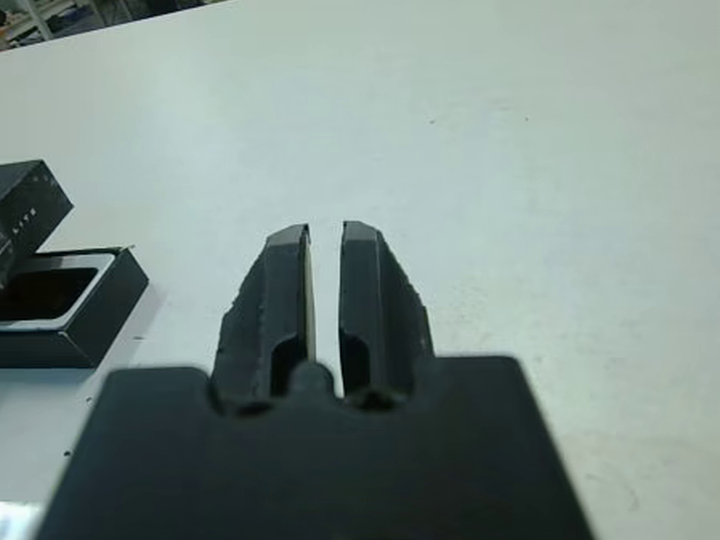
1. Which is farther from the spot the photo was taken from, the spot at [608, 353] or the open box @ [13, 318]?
open box @ [13, 318]
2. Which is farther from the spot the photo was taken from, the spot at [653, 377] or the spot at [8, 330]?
spot at [8, 330]
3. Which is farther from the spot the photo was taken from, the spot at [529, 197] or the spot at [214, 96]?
spot at [214, 96]
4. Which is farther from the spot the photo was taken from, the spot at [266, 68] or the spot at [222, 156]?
spot at [266, 68]
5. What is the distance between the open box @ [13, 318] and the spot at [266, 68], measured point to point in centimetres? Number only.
28.9
